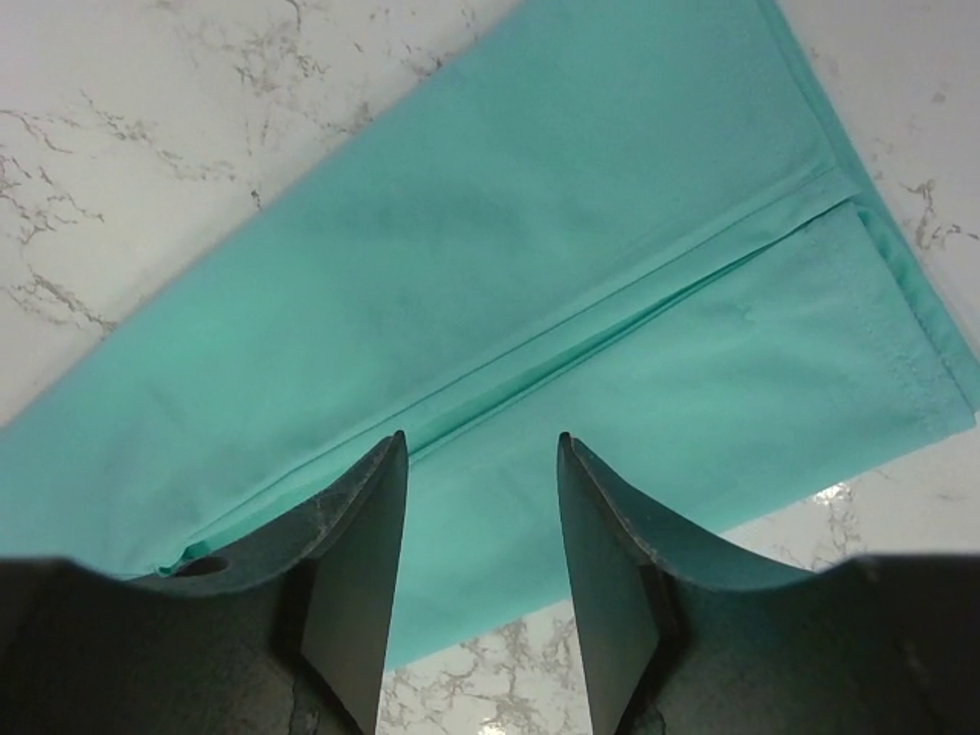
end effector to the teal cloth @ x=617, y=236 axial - 116 mm
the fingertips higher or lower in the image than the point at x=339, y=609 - higher
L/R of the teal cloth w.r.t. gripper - right
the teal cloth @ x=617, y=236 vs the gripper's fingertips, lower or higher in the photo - higher
